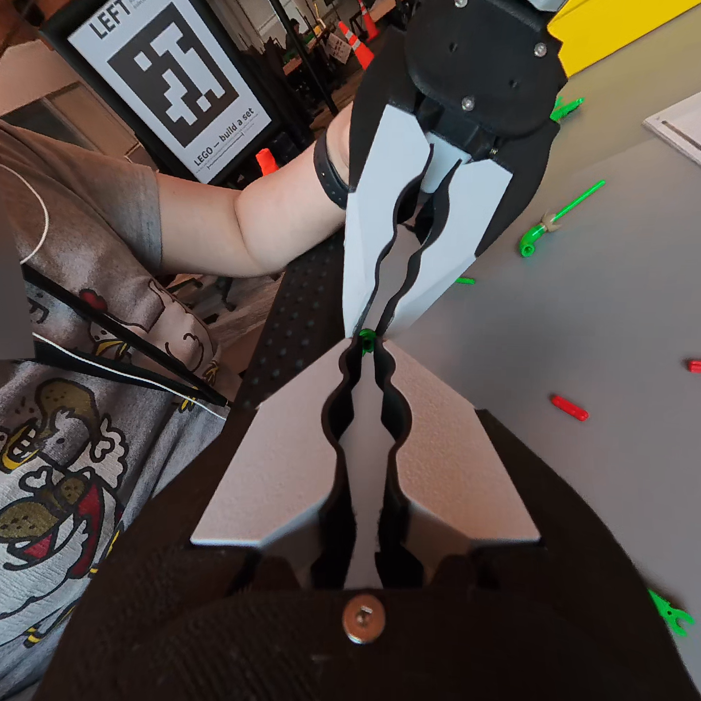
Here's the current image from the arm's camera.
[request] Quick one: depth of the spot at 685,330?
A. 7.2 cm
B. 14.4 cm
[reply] B
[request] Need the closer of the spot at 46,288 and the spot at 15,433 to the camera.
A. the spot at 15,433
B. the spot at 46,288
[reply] A
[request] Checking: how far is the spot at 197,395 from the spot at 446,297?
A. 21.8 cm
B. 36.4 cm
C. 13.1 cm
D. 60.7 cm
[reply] A
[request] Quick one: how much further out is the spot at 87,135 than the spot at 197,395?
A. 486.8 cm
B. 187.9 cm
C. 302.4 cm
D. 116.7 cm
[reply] A
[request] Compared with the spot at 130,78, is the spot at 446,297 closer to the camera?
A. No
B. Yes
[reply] B
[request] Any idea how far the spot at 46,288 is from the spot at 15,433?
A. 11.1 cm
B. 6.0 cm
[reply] A
